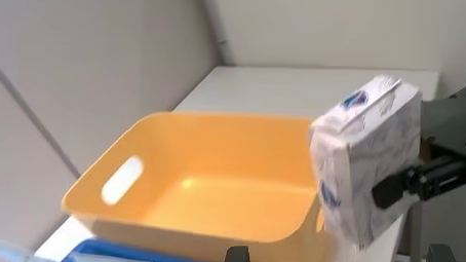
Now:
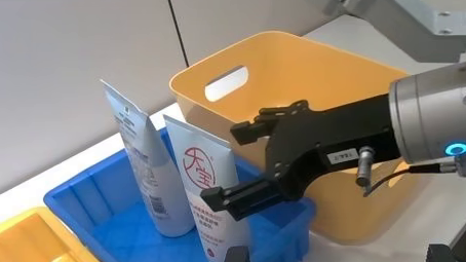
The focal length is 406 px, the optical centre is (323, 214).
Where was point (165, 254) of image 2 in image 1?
out of view
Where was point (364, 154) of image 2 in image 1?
moved
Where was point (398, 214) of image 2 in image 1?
[335, 249]
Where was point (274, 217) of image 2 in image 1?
out of view
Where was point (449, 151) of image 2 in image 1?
moved
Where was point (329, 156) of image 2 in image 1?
moved
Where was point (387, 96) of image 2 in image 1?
moved
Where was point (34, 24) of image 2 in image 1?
out of view
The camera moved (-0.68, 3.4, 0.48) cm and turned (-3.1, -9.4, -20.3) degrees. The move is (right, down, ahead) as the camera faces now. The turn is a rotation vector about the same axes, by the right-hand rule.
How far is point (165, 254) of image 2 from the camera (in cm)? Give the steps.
Match in image 1: out of view, so can't triangulate
Depth by eye ≈ 44.0 cm
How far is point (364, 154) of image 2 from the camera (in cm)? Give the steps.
Match in image 1: it moved, so can't triangulate
Depth by eye ≈ 25.0 cm
